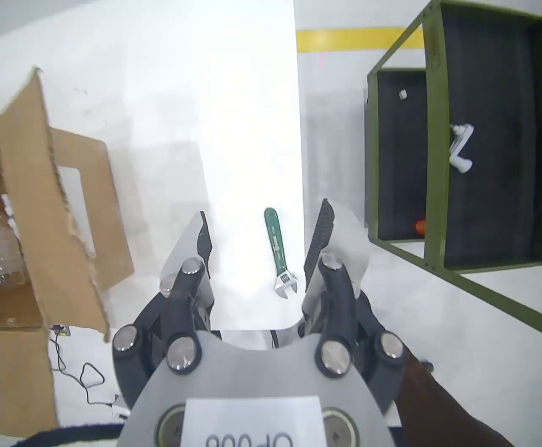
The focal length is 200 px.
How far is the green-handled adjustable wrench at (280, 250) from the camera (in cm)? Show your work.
Actual size ≈ 13.3 cm
Opposite edges: (274, 209), (286, 288)
Size in the image = √((286 - 274)² + (288 - 209)²) = 80 px
Depth = focal length × actual size / size in the image = 200 × 13.3 / 80 = 33.2 cm
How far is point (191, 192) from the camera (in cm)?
33.5
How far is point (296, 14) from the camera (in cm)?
82.8
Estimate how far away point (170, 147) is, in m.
0.326
